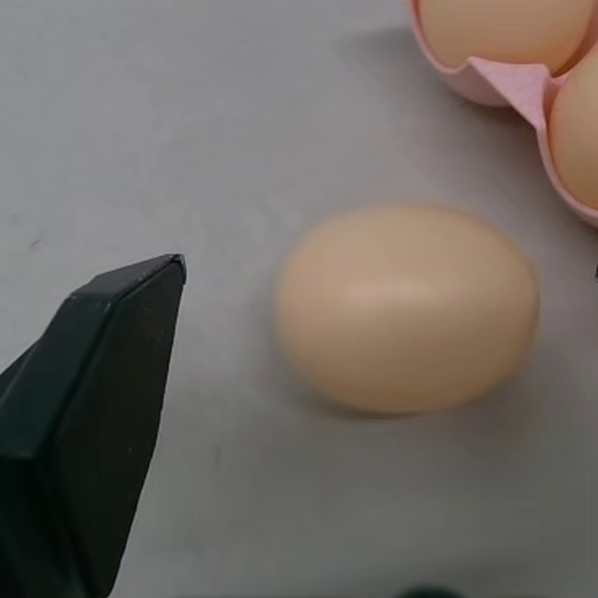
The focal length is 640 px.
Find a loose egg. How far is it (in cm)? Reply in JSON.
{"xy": [407, 306], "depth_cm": 9.9}
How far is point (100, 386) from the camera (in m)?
0.068
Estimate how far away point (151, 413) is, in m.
0.087
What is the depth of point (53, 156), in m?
0.149
